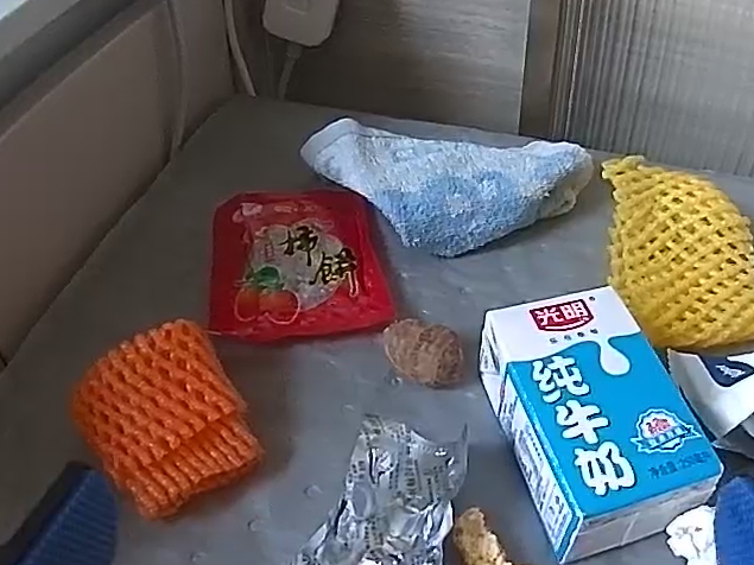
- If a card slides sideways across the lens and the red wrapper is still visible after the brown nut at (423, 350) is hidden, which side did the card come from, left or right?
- right
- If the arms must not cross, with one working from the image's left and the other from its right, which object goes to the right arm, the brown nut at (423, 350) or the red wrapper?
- the brown nut
